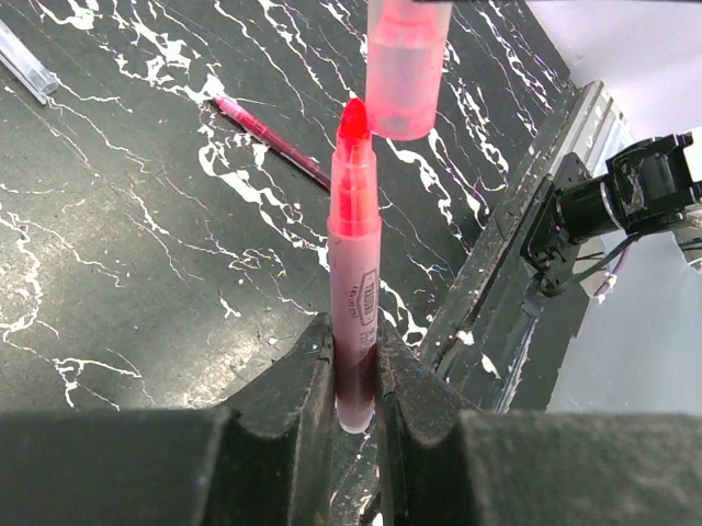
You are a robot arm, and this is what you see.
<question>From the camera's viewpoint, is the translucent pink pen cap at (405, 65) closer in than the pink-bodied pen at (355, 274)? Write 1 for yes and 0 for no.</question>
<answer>1</answer>
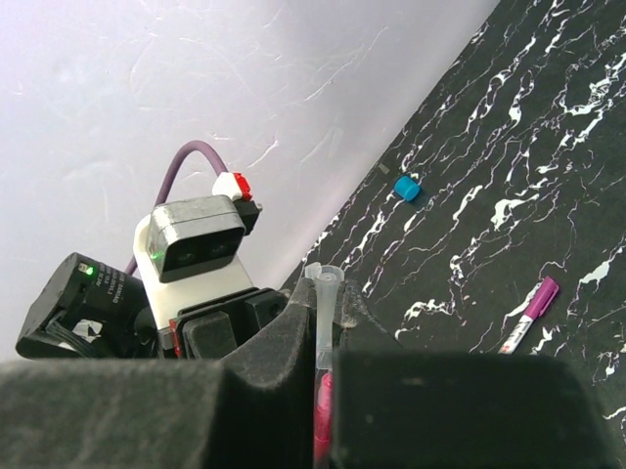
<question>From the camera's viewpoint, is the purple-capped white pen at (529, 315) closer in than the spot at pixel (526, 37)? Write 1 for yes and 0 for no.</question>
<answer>1</answer>
